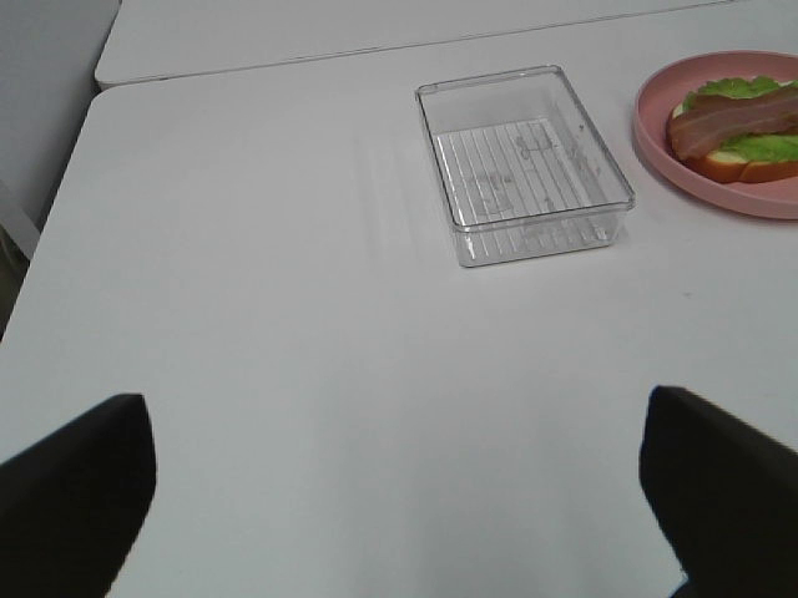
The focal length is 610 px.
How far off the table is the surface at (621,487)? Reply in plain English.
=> Its height is 0.0 cm.
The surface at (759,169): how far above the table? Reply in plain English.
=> It's 1.8 cm up.
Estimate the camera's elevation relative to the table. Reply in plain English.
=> The camera is at 35.6 cm.
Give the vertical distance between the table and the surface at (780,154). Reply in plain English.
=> It's 2.6 cm up.
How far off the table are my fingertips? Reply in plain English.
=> The tips are 24.5 cm up.
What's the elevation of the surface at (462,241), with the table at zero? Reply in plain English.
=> Its height is 2.0 cm.
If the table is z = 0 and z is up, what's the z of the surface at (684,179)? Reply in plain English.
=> It's 1.6 cm up.
